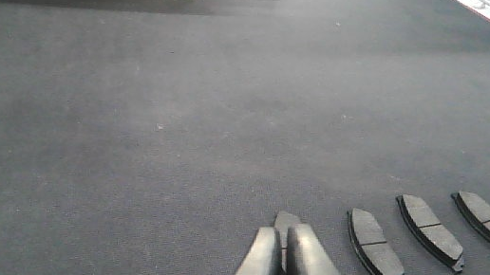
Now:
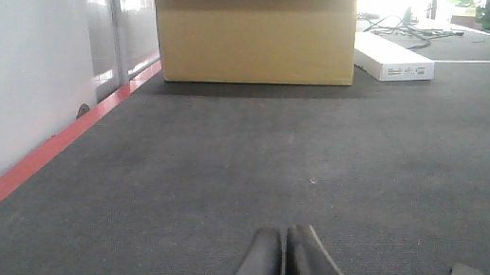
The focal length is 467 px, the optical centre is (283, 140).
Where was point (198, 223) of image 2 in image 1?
[41, 183]
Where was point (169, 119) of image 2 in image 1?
out of view
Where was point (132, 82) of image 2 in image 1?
out of view
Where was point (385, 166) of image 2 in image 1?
[229, 105]
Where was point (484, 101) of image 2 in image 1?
[323, 24]
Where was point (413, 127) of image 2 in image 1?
[257, 56]
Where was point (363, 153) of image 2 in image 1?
[209, 89]
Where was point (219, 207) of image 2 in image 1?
[63, 162]
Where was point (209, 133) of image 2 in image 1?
[42, 62]
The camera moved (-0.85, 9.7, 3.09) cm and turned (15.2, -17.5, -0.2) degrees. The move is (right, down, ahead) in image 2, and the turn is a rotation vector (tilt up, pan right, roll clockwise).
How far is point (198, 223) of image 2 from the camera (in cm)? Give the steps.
Same point in image 1: (41, 183)
Lens distortion: small
With the camera's turn undone = (41, 183) rotated by (-15.2, 17.5, 0.2) degrees = (193, 303)
Disparity in y = 303 - 223 = 80 px
Pixels from centre = 303 - 140 = 163 px
Depth = (focal length · move down - pixels from centre · move ahead) / disparity = (467 · 9.7 - 163 · 3.09) / 80 = (4529.9 - 503.67) / 80 = 4026.23 / 80 = 50.3 cm
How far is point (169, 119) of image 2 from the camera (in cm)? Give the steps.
Same point in image 1: out of view, so can't triangulate
Depth by eye ≈ 85.9 cm
